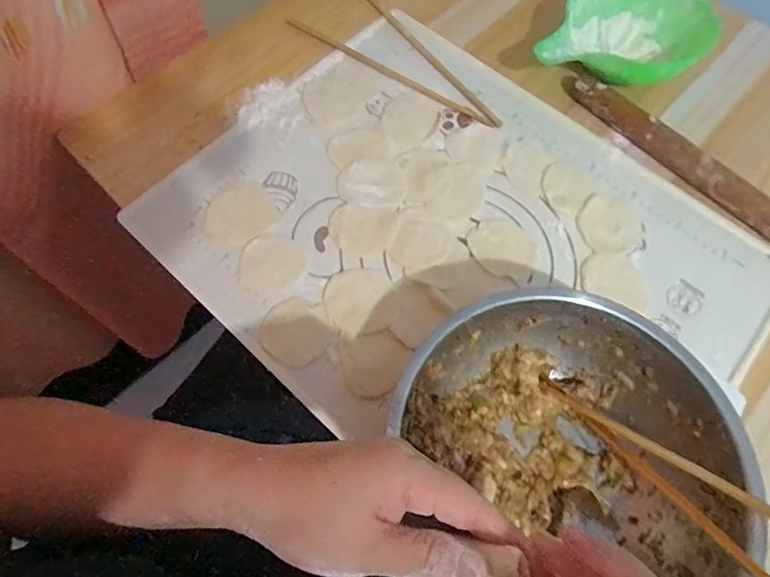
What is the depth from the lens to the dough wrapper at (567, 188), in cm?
49.9
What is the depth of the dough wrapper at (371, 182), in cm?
49.7
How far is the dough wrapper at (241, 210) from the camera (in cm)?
48.1
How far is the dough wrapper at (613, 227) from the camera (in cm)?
48.2
